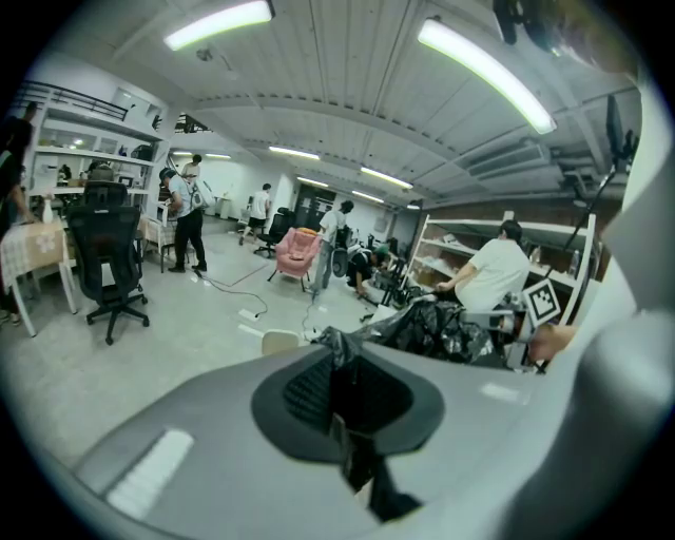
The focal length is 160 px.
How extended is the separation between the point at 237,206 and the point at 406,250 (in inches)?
205.89

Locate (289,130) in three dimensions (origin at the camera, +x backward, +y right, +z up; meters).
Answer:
(-2.817, -1.103, 2.992)

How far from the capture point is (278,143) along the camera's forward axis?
360.5 cm

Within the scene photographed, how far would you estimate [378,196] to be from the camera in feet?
15.140

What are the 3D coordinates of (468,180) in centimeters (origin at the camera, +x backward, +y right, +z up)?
(-248.9, 264.1, 172.0)

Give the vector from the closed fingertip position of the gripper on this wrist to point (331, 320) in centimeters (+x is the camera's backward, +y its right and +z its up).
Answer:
(-189.2, -10.7, -66.5)

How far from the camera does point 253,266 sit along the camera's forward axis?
2.807 metres

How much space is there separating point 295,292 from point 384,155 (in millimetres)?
3390

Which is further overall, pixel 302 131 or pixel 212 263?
pixel 302 131

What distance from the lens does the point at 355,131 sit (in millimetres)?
2464

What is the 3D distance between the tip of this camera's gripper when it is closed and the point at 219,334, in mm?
1621

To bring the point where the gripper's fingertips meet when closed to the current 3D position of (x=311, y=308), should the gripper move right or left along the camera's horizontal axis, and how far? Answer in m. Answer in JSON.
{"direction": "left", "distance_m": 0.387}

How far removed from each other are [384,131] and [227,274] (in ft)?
10.548

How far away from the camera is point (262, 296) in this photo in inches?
78.36

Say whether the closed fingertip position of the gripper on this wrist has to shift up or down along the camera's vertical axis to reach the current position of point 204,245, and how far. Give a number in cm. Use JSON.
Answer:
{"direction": "up", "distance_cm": 49.6}

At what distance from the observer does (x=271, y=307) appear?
184.3 cm

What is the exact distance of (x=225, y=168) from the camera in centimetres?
410.8

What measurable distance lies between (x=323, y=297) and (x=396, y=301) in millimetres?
1458

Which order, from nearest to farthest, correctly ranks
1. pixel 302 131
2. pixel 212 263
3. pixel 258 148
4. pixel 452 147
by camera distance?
1. pixel 452 147
2. pixel 212 263
3. pixel 302 131
4. pixel 258 148

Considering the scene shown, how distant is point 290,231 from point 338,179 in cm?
291.0

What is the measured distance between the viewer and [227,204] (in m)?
4.456

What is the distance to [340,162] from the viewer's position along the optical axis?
3.804m

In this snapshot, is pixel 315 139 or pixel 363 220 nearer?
pixel 315 139

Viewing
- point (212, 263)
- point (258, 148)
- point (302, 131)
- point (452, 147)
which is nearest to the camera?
point (452, 147)

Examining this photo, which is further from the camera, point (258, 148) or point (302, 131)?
point (258, 148)

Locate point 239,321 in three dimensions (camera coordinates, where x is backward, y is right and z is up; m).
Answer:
(-1.426, -1.017, -0.577)

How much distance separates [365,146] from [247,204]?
3905mm
